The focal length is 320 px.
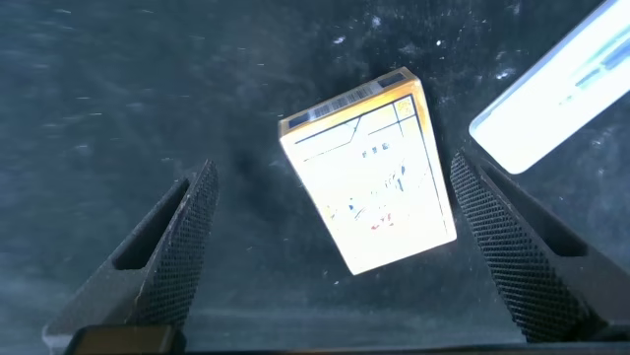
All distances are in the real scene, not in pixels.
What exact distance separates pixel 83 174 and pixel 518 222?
0.177 m

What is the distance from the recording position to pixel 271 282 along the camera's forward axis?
0.668ft

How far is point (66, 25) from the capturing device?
4.58 inches

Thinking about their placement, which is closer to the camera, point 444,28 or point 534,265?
point 534,265

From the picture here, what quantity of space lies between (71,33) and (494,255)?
0.167 metres

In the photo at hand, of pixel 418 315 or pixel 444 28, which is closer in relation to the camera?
pixel 444 28

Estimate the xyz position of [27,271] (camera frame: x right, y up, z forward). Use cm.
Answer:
(-16.1, -5.4, 18.0)

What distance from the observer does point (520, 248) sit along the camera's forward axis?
85mm

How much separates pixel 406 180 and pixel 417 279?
0.327 feet

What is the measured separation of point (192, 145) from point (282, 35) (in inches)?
2.51

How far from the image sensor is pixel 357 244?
169 millimetres

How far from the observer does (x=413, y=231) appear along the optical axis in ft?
0.552

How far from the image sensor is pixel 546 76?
136mm

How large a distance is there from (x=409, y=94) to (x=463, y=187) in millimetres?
42

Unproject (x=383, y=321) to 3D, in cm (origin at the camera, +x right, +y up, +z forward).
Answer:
(5.7, -11.1, 24.1)

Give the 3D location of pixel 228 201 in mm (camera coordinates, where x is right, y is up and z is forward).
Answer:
(-42, -13, 167)

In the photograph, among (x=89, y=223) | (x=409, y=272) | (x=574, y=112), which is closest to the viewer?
(x=574, y=112)

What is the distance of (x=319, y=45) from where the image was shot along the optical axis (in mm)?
129

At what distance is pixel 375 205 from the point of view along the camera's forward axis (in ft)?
0.512

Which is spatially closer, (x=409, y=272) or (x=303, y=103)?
(x=303, y=103)

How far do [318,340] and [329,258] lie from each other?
92mm

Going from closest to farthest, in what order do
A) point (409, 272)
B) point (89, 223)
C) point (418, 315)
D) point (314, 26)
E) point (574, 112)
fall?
point (314, 26) < point (574, 112) < point (89, 223) < point (409, 272) < point (418, 315)

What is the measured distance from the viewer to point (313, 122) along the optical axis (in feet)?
0.427
